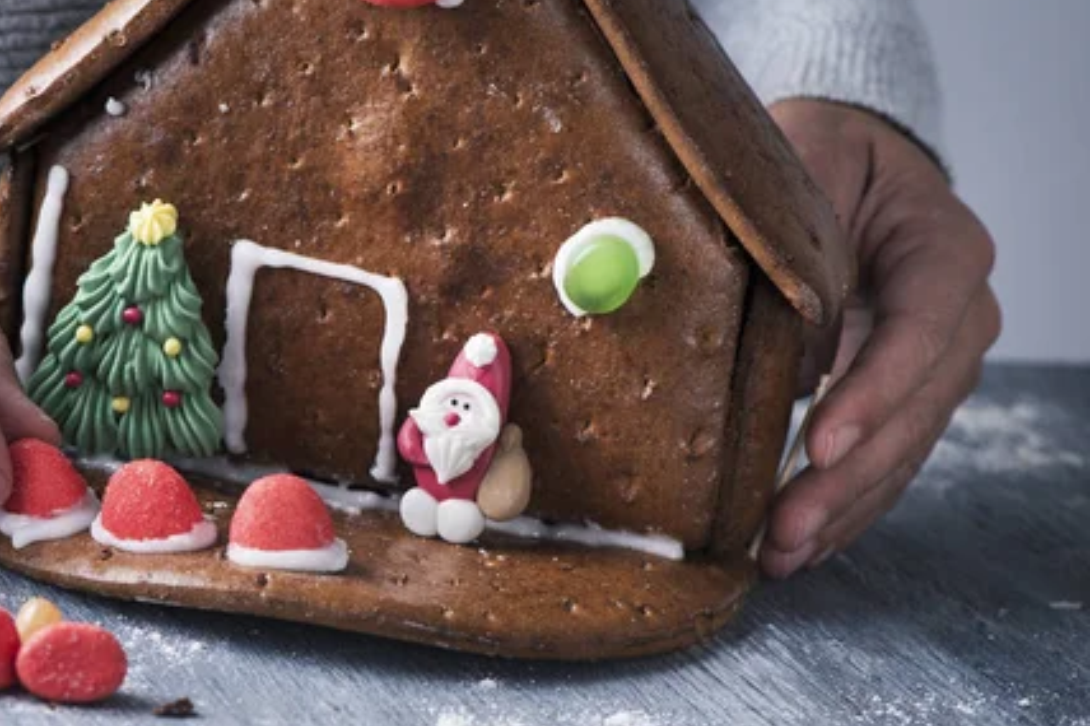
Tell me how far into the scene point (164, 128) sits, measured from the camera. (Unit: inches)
Roughly 29.0 inches
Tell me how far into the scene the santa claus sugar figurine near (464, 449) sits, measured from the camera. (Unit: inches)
Roughly 28.4 inches
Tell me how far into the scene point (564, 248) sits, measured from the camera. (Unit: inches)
Roughly 28.2 inches
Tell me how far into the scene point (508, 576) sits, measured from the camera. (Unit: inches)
Roughly 28.0 inches
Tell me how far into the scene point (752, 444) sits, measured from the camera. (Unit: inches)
Roughly 28.6 inches
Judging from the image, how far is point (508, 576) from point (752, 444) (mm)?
Roughly 67 millimeters
